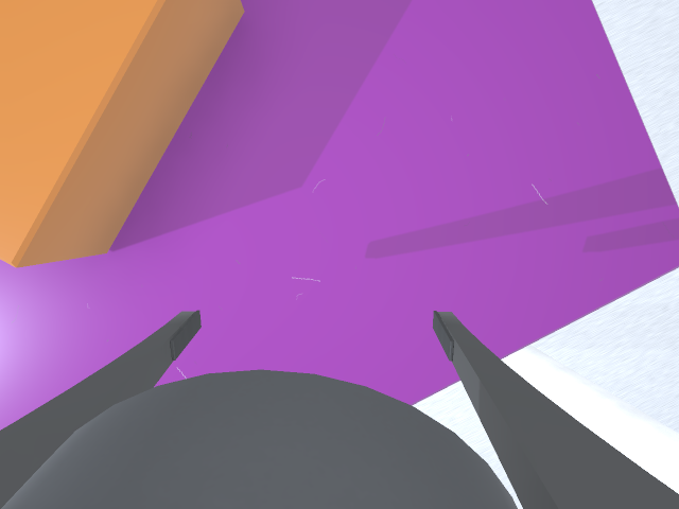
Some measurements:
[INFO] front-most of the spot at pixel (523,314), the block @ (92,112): block @ (92,112)
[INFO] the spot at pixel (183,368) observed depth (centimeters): 20.8
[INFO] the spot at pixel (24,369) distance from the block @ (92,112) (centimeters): 14.5
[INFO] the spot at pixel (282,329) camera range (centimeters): 20.9
